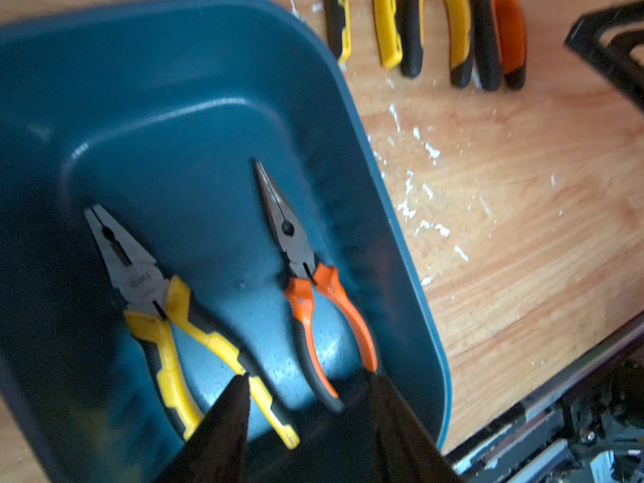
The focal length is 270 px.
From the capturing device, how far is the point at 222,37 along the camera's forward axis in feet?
0.408

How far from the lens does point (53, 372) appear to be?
0.336ft

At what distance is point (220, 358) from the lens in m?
0.168

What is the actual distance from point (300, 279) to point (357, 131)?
89mm

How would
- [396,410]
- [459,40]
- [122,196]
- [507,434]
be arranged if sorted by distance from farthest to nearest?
[507,434], [459,40], [122,196], [396,410]

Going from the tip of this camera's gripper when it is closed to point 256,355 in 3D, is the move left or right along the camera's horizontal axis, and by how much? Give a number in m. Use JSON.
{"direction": "left", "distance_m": 0.037}

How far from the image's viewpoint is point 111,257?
0.133 m

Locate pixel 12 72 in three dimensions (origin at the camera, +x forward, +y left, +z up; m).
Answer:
(0.090, 0.114, 0.058)

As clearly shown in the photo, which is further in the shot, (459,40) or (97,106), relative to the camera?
(459,40)

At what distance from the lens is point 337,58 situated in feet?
0.643

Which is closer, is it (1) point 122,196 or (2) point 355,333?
(1) point 122,196

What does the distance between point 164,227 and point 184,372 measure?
3.25 inches

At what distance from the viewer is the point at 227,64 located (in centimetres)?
14.3

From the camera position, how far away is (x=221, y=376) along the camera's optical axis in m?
0.168

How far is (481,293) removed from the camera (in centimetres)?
25.9

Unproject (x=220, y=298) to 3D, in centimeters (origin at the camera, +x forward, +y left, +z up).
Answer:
(16.7, 6.4, -3.3)

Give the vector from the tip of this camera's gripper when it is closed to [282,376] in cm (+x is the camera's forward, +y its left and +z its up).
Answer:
(8.7, 2.1, -3.7)

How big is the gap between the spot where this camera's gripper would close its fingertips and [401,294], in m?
0.083

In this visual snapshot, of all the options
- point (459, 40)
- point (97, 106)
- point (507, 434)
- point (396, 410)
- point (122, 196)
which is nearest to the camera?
point (396, 410)

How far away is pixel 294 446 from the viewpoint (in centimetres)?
17.7

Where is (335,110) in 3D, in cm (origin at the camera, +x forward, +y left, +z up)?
(13.9, -0.7, 6.4)

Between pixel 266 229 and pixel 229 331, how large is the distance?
0.064 metres

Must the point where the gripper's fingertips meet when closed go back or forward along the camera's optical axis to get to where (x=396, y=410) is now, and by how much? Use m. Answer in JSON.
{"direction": "back", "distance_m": 0.023}

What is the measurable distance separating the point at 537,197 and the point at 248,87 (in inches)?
11.74

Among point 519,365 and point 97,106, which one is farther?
point 519,365

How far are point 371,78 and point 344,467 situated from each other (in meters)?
0.254

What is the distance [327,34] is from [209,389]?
0.246 m
